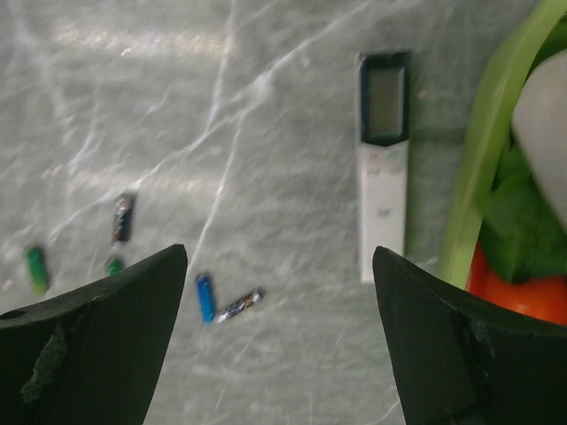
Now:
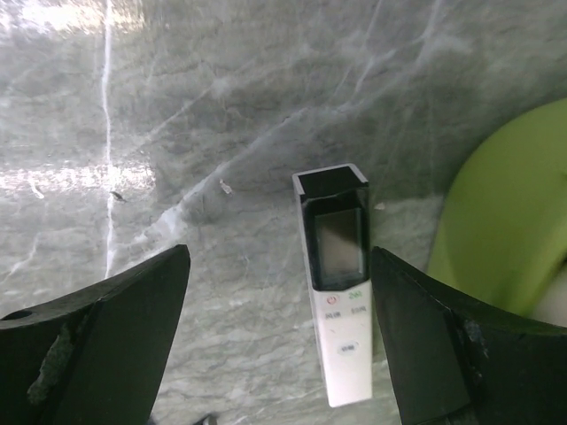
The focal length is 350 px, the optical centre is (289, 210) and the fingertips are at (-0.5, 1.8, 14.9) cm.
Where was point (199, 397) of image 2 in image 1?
[253, 266]
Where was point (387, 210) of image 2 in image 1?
[428, 99]
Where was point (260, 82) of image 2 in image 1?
out of view
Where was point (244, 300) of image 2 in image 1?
[304, 168]
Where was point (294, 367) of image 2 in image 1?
[336, 250]
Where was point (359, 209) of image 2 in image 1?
[404, 68]
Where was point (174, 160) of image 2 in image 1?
[272, 34]
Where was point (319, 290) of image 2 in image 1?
[365, 143]
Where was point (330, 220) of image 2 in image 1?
[380, 75]
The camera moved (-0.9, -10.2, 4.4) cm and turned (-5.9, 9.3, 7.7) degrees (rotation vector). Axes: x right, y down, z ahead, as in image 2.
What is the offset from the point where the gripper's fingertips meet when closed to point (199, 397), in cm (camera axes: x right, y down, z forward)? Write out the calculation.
Match in image 1: (253, 266)
Lens distortion: small
With the camera's turn undone = (253, 266) rotated by (5.9, -9.3, -7.7) degrees = (201, 239)
Shift in y = 239 - 397 = -158 px
Pixels from centre = 239 - 210 = 29 px
Depth = (focal length * move down - pixels from centre * move ahead) / shift = (350 * (-10.2) - 29 * 4.4) / (-158) = (-3570 - 127.6) / (-158) = -3697.6 / (-158) = 23.4 cm
Right of the camera ~ -6.1 cm
Down from the camera ~ 12.7 cm
Offset = (right, down, depth) - fingertips = (-6.1, 12.7, 23.4) - (-0.5, 1.8, 14.9) = (-5.6, 10.9, 8.5) cm
Is that point where the fingertips would close? no
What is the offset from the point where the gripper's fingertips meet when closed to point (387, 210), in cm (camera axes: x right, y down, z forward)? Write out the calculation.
Match in image 1: (428, 99)
Lens distortion: small
With the camera's turn undone = (428, 99) rotated by (5.9, -9.3, -7.7) degrees = (352, 50)
Shift in y = 50 - 210 = -160 px
Pixels from centre = 50 - 210 = -160 px
Depth = (focal length * move down - pixels from centre * move ahead) / shift = (350 * (-10.2) - (-160) * 4.4) / (-160) = (-3570 - (-704)) / (-160) = -2866 / (-160) = 17.9 cm
Right of the camera = (x - centre x) * depth / focal length = (387 - 289) * 17.9 / 350 = 5.0 cm
Down from the camera = (y - centre y) * depth / focal length = (210 - 210) * 17.9 / 350 = 0.0 cm
Offset = (right, down, depth) - fingertips = (5.0, 0.0, 17.9) - (-0.5, 1.8, 14.9) = (5.5, -1.8, 3.0) cm
Is that point where the fingertips would close? no
